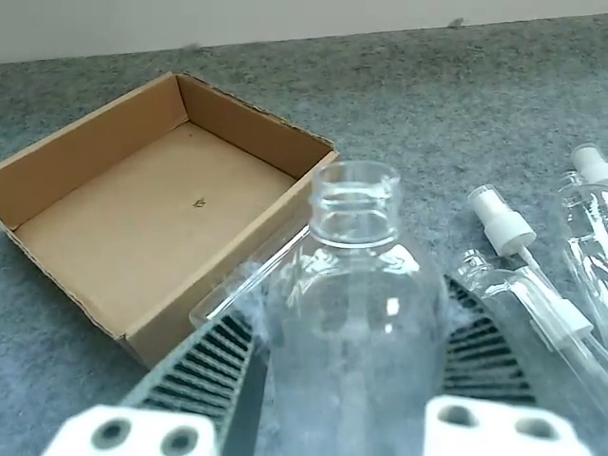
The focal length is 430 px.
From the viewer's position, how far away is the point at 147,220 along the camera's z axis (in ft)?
0.89

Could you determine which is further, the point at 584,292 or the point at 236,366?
the point at 584,292

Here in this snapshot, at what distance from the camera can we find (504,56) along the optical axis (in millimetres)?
393

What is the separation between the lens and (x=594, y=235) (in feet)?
0.85

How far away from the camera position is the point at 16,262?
255 millimetres

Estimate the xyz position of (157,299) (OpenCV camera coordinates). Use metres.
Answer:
(-0.079, 0.039, 0.233)

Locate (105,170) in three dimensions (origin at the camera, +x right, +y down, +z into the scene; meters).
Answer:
(-0.138, -0.040, 0.301)

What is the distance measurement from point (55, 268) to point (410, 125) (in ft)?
0.86

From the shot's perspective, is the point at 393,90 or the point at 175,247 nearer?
the point at 175,247

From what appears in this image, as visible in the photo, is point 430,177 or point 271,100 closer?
point 430,177

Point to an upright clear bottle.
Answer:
[356, 276]

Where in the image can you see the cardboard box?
(143, 204)

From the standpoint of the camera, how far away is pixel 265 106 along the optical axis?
1.158 feet

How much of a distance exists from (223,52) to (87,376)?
12.46 inches

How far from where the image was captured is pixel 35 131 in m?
0.34

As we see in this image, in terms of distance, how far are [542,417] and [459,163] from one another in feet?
0.83

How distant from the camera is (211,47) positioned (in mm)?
419

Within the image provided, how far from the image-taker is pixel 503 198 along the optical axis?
28.1 cm

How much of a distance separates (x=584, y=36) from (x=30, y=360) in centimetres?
52.2
